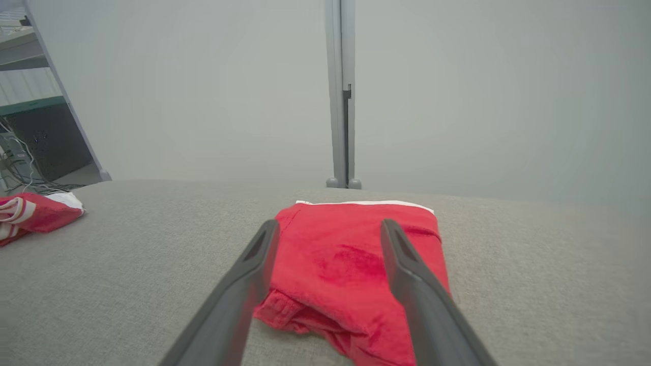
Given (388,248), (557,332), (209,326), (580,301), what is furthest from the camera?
(580,301)

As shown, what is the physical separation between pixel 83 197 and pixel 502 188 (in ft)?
3.132

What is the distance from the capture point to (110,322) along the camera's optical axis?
0.210 meters

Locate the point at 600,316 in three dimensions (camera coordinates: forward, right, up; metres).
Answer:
(0.190, 0.220, -0.091)

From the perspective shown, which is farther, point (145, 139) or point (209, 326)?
point (145, 139)

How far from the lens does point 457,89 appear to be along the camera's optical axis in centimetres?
58.5

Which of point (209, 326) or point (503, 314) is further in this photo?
point (503, 314)

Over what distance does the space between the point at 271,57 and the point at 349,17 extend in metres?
0.217

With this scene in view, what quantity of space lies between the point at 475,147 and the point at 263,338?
666mm

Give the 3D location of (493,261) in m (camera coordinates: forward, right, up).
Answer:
(0.251, 0.169, -0.058)

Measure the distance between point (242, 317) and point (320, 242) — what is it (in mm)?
149

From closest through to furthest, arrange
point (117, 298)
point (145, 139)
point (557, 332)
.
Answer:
point (557, 332) < point (117, 298) < point (145, 139)

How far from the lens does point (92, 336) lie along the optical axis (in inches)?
7.82

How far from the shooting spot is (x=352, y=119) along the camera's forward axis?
68.7 cm

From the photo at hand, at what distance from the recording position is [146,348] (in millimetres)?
188

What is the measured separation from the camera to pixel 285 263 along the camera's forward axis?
0.196 m

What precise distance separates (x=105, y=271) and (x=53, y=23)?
101.5 centimetres

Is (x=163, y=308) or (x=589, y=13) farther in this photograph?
(x=589, y=13)

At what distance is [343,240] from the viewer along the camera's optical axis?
21.2 cm

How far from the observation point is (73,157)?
5.595 ft

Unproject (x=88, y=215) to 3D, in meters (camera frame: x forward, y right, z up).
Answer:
(0.386, -0.376, -0.019)

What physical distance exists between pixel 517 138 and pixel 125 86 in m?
1.151

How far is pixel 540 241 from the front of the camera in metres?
0.277
